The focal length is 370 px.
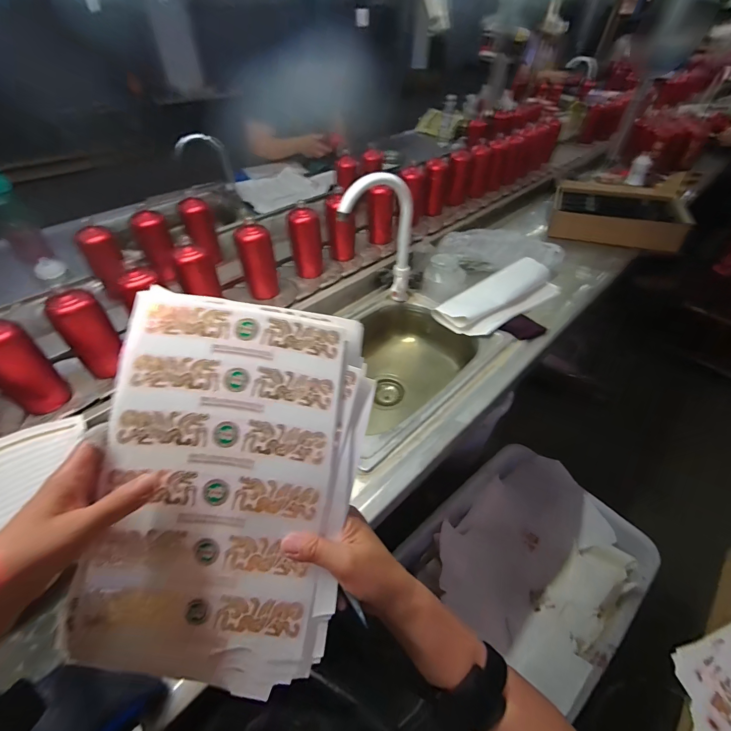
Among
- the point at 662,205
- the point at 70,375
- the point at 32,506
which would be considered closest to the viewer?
the point at 32,506

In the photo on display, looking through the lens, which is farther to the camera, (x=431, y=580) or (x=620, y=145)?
(x=620, y=145)

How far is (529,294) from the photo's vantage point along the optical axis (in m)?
0.95

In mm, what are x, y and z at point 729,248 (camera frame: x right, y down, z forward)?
(1757, -566, 1769)

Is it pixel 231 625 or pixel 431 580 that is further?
pixel 431 580

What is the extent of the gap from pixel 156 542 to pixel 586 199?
5.036 feet

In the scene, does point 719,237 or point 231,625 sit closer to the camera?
point 231,625

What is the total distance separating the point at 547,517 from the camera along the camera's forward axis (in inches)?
41.27

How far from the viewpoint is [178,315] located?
0.34 metres

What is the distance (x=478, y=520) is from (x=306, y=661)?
2.860ft

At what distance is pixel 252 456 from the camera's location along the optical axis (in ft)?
1.06

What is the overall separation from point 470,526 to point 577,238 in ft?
3.32

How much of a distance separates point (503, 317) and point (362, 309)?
13.41 inches

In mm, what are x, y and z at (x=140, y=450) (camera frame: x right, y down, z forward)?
(-189, 71, 307)

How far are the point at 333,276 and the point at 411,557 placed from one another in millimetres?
768

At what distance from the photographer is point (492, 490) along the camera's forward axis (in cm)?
110.7

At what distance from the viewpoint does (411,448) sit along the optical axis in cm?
62.6

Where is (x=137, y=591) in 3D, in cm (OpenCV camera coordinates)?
(-18.7, 18.6, 30.1)

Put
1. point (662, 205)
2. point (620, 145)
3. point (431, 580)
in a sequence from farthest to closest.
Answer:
point (620, 145)
point (662, 205)
point (431, 580)

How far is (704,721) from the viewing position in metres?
0.55

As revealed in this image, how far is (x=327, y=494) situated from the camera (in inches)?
12.92

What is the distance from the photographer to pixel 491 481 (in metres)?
1.11

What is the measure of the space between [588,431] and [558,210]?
1.04m
